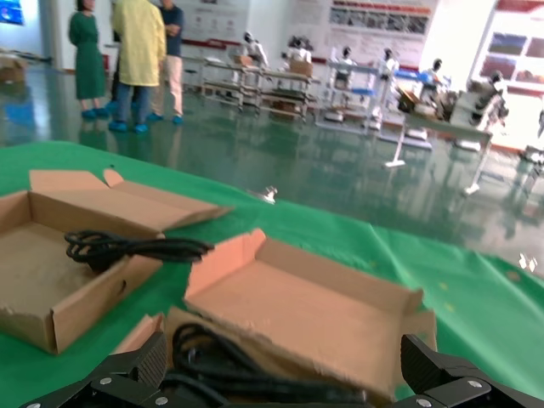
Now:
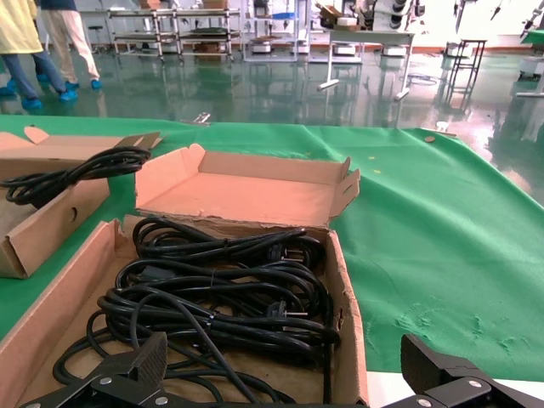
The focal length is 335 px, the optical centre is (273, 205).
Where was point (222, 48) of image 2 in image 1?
[297, 109]
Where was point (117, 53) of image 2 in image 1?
[203, 96]
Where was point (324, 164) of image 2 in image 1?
[391, 286]
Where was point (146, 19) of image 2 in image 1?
[235, 72]
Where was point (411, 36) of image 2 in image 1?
[490, 135]
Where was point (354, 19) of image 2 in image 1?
[432, 109]
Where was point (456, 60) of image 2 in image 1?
[534, 166]
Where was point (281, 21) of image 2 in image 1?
[358, 96]
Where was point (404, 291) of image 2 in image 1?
out of view
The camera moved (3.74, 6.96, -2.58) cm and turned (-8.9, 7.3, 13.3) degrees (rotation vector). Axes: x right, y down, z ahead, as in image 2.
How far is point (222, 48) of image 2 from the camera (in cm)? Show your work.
In image 1: (297, 109)
Lens distortion: small
With the camera's turn undone = (297, 109) rotated by (8.9, -7.3, -13.3) degrees = (224, 51)
Disparity in y = 51 - 48 = 3 px, too small to triangulate
Estimated depth ≈ 447.7 cm
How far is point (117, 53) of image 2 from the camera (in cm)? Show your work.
In image 1: (203, 96)
Lens distortion: small
With the camera's turn undone = (203, 96) rotated by (8.9, -7.3, -13.3) degrees = (119, 56)
Disparity in y = 56 - 53 = 3 px, too small to triangulate
Estimated depth ≈ 474.3 cm
